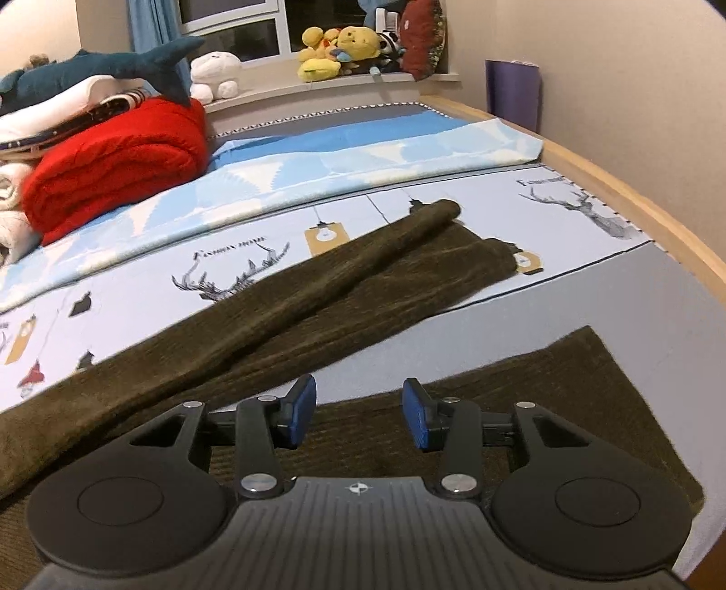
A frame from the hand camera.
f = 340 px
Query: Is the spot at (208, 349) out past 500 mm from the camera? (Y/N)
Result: N
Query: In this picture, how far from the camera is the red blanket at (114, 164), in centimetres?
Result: 62.1 cm
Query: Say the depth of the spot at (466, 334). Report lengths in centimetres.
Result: 33.8 cm
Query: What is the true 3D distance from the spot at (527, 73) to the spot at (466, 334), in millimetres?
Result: 1145 mm
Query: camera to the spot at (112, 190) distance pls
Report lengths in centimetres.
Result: 67.6 cm
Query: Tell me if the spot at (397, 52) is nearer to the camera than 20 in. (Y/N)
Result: N
